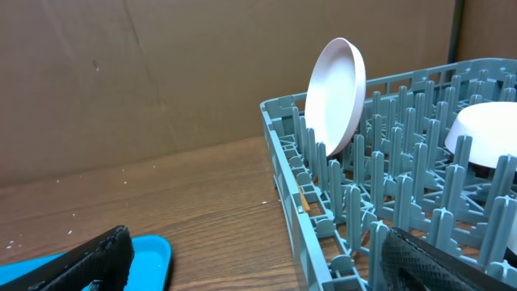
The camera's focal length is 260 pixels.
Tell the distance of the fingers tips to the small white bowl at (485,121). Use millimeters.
357 mm
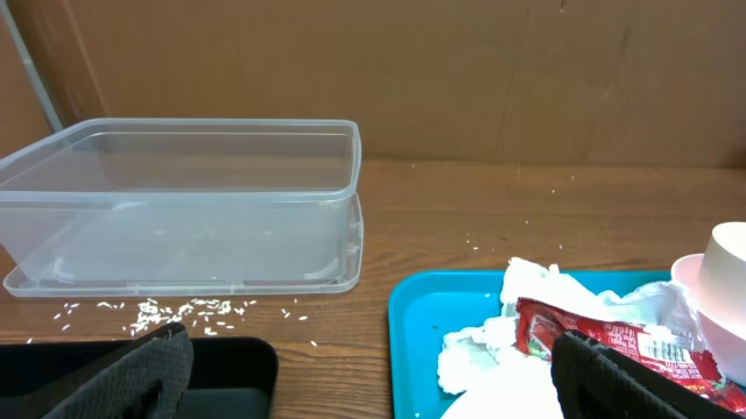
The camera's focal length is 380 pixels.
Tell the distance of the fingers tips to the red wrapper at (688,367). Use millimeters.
282 mm
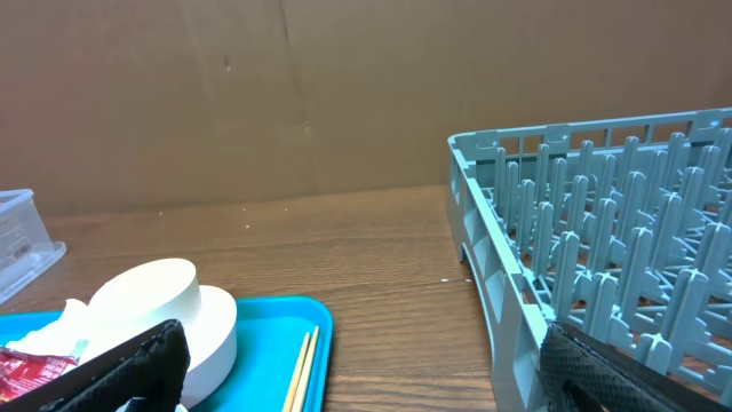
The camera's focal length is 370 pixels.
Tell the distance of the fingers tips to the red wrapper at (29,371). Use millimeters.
376 mm
